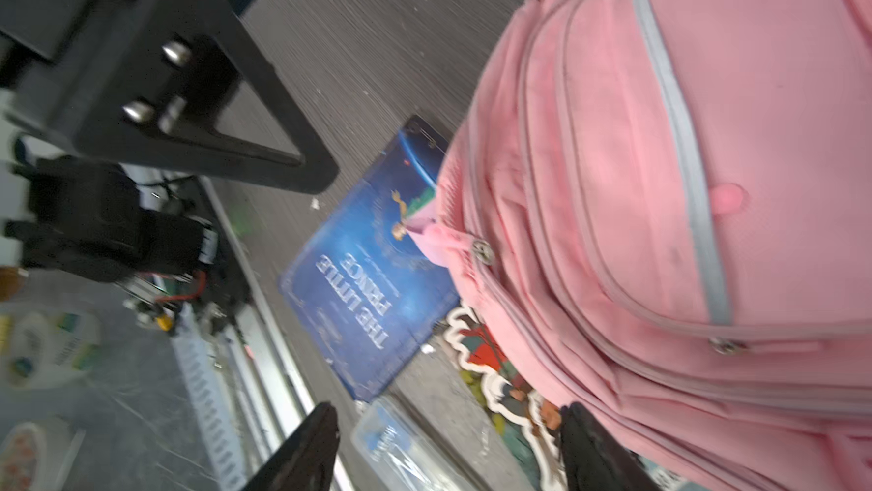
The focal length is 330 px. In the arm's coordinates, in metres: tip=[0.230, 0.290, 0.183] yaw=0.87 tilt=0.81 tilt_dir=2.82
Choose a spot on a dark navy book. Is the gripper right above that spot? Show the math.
Dark navy book: pixel (368, 296)
Where the gripper would land: (535, 373)
Error right in the picture ≈ -0.155 m
Error up in the picture ≈ 0.047 m
Picture right, in the arm's axes = (cos(yaw), sin(yaw)) = (cos(0.87), sin(0.87)) = (0.645, 0.764)
Picture up, in the arm's axes = (-sin(yaw), cos(yaw)) = (-0.764, 0.645)
Move = error right × picture right + error up × picture up = -0.155 × (0.645, 0.764) + 0.047 × (-0.764, 0.645) = (-0.136, -0.088) m
New position = tip + move = (0.230, 0.290) + (-0.136, -0.088) = (0.094, 0.202) m
Length of the move = √((-0.136)² + (-0.088)²) = 0.162 m
Lined up (within 0.02 m)? 0.162 ≥ 0.02, so no
